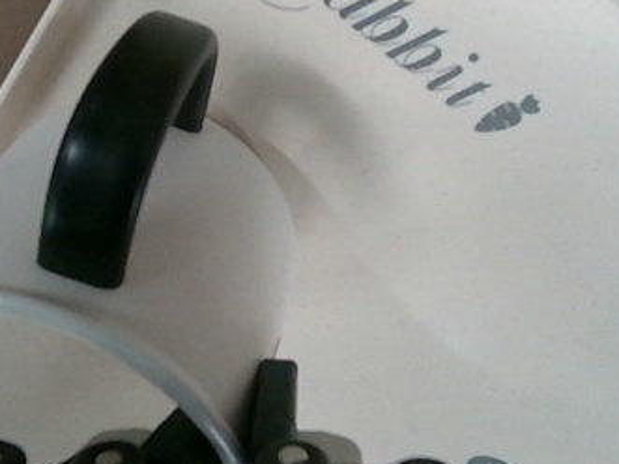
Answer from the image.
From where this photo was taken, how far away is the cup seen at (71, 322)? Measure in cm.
roughly 11.5 cm
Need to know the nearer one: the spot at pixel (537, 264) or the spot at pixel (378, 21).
the spot at pixel (378, 21)
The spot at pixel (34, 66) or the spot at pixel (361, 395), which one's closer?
the spot at pixel (34, 66)
